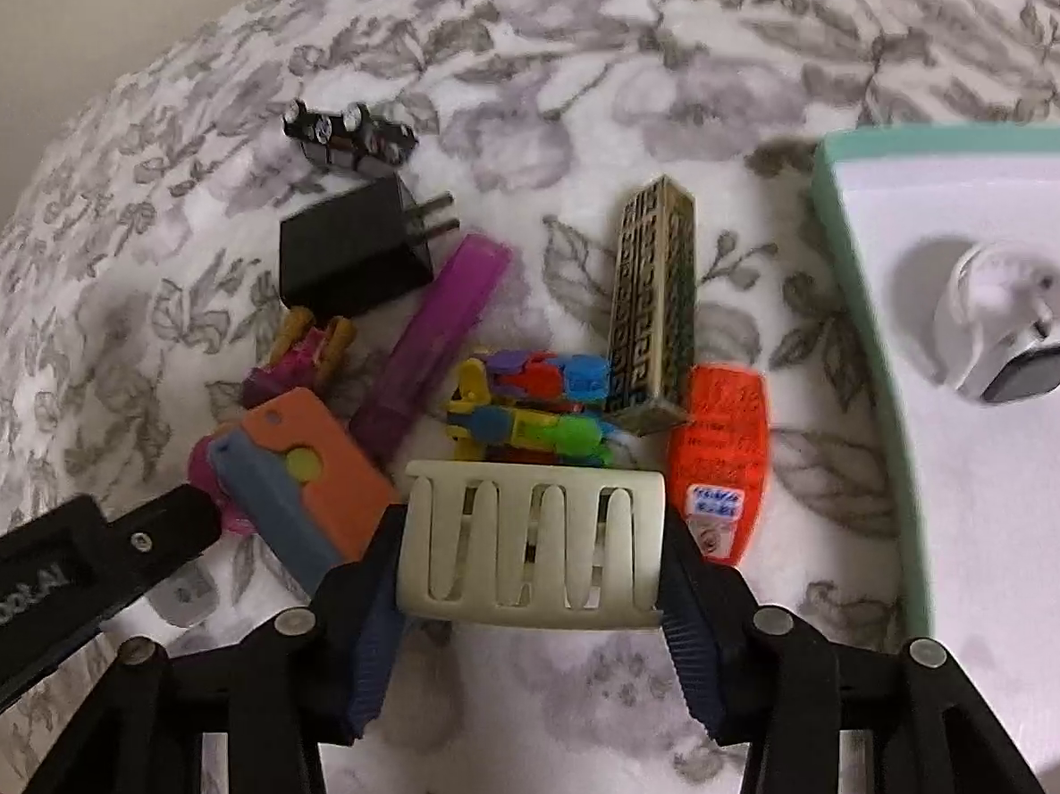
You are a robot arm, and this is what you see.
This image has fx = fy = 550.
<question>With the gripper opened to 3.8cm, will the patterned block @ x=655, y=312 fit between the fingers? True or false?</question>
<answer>True</answer>
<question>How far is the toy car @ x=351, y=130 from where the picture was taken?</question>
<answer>The camera is 19.9cm from the toy car @ x=351, y=130.</answer>
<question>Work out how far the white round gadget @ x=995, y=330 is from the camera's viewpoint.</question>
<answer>It's about 10.5cm away.</answer>
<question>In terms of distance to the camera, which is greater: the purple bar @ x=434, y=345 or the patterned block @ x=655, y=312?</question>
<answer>It's the purple bar.</answer>
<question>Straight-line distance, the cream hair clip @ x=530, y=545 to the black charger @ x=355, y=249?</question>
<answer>Close to 12.1cm.</answer>
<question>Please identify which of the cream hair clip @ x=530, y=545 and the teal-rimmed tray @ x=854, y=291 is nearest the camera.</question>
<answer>The nearer one is the cream hair clip.</answer>
